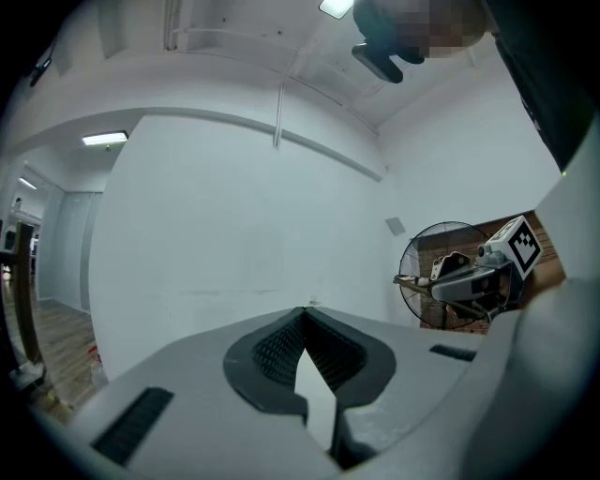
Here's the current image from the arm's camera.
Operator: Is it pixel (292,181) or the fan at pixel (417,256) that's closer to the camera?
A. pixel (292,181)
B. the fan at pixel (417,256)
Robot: A.
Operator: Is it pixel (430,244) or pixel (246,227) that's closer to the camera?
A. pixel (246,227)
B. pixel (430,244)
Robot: A.
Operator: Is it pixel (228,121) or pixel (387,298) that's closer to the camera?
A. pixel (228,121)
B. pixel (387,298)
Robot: A.
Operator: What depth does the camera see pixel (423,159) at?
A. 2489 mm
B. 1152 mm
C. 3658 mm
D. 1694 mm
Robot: B.
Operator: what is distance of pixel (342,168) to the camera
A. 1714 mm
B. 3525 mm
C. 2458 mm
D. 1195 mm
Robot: D.
